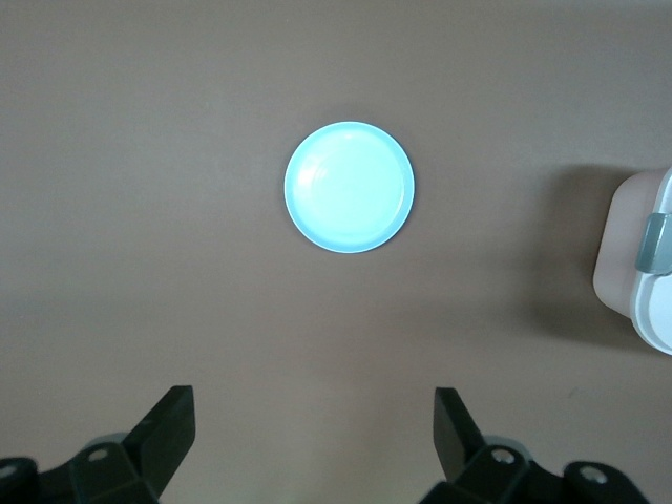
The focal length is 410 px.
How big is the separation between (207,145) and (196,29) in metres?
0.163

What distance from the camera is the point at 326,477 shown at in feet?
2.163

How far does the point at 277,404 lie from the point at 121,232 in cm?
36.5

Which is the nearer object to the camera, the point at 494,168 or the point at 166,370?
the point at 494,168

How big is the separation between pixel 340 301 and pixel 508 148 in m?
0.329

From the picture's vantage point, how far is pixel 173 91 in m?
0.595

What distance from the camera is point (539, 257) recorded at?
0.593 meters

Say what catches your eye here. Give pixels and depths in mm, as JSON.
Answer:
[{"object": "white lidded box", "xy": [642, 263], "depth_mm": 439}, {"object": "light blue plate", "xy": [350, 188], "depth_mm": 591}]

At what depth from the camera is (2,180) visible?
0.629m

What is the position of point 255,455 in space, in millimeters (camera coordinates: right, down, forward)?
(-137, 325, 662)

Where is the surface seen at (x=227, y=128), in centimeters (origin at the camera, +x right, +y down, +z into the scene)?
(-16.5, -18.8, 59.7)

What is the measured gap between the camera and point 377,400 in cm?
63.7

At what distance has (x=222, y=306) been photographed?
63.3cm

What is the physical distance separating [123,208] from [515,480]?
2.162 feet

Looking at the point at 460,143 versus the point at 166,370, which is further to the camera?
the point at 166,370

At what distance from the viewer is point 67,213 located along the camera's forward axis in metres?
0.630

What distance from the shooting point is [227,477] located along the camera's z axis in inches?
26.42

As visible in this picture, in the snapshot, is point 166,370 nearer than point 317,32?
No
